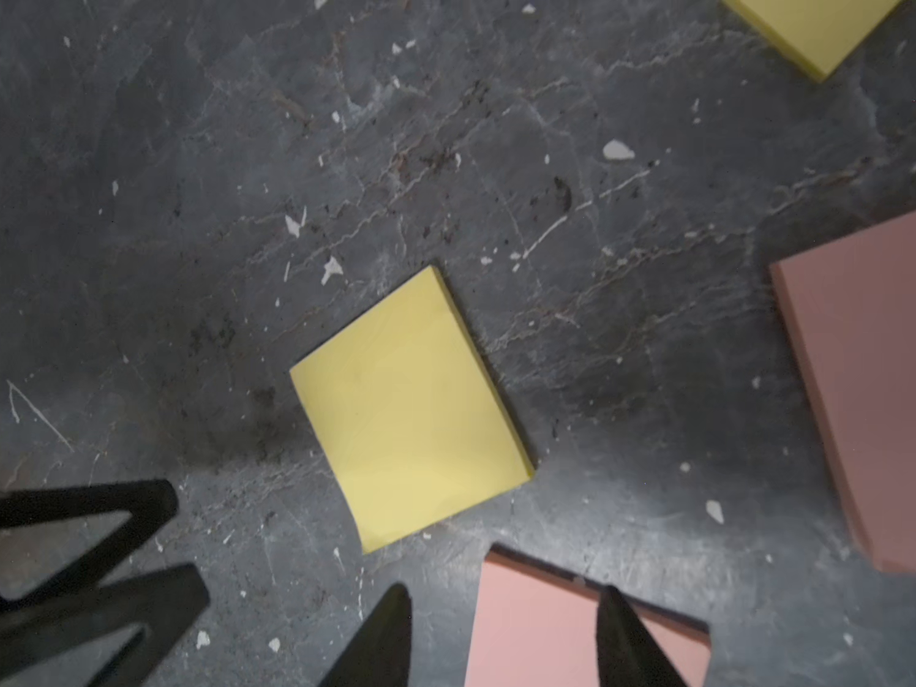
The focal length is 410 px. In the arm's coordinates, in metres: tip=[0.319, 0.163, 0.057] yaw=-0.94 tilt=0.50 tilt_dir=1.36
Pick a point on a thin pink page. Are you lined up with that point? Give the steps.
Thin pink page: pixel (531, 679)
Where the gripper would land: (561, 510)
Gap right in the picture ≈ -0.010 m
Gap up in the picture ≈ -0.062 m
Picture right, in the arm's axes = (cos(yaw), sin(yaw)) = (cos(-0.94), sin(-0.94)) = (0.590, -0.808)
Picture up, in the arm's axes = (-sin(yaw), cos(yaw)) = (0.808, 0.590)
Move = gap right * picture right + gap up * picture up = -0.010 * (0.590, -0.808) + (-0.062) * (0.808, 0.590) = (-0.056, -0.028) m
Target = tip + move = (0.319, 0.163) + (-0.056, -0.028) = (0.263, 0.135) m
Length of the move = sqrt((-0.056)^2 + (-0.028)^2) = 0.063 m
Lined up (within 0.02 m)? 0.063 >= 0.02, so no
